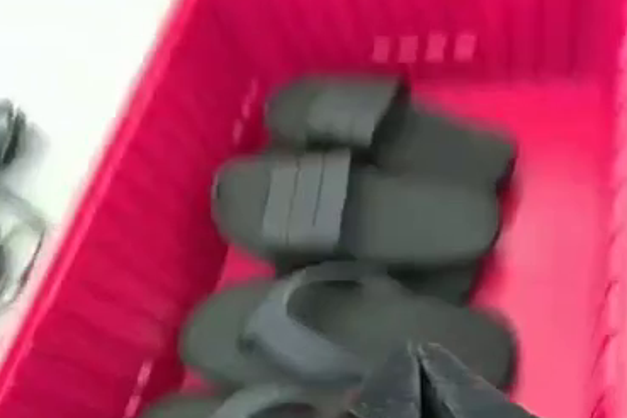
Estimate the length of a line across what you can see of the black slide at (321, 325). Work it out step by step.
Real size ≈ 27.5 cm
Endpoints: (186, 325), (505, 325)
Apparent size = 505 - 186 = 319 px
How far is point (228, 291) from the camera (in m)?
0.487
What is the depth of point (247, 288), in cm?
48.7
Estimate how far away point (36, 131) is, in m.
2.569
